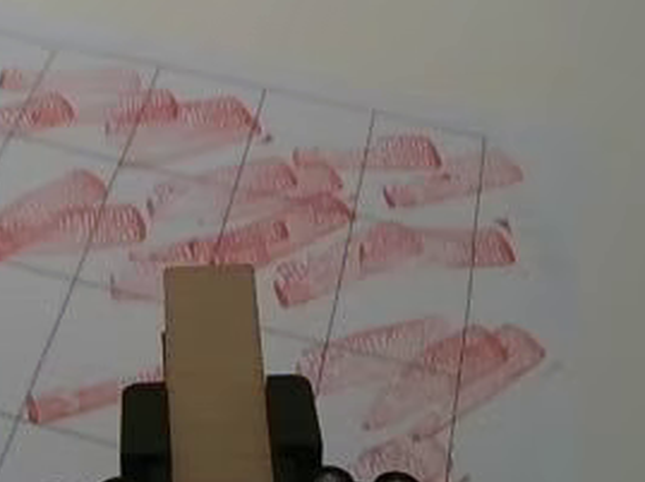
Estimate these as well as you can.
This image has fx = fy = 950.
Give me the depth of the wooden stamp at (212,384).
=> 6.4in
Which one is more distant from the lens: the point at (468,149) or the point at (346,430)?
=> the point at (468,149)
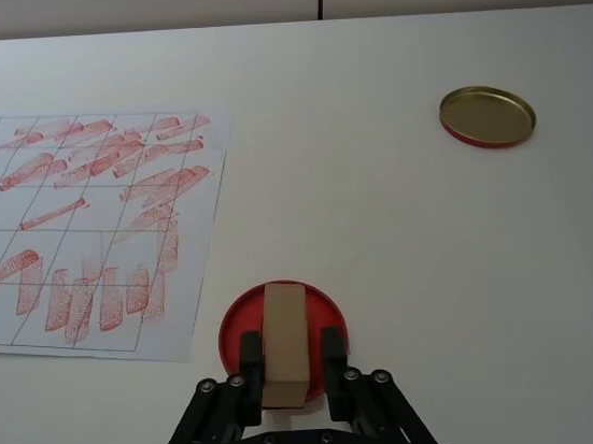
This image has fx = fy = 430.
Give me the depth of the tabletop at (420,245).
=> 10.0in
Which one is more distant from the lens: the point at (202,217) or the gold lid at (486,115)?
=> the gold lid at (486,115)
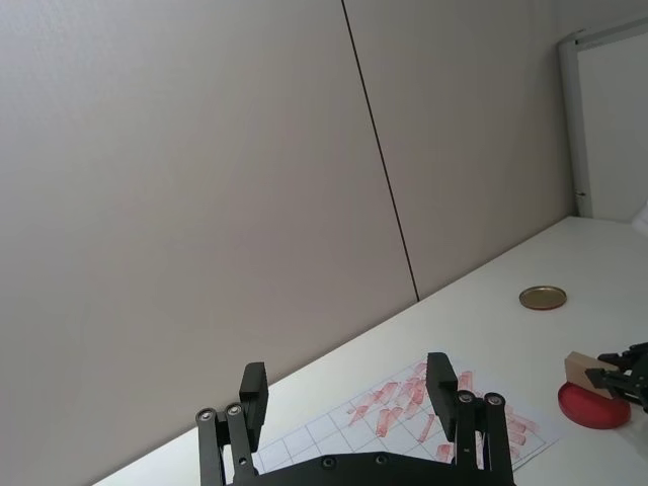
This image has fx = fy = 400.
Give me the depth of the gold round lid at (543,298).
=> 23.9in
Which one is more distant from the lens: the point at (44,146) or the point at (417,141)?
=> the point at (417,141)
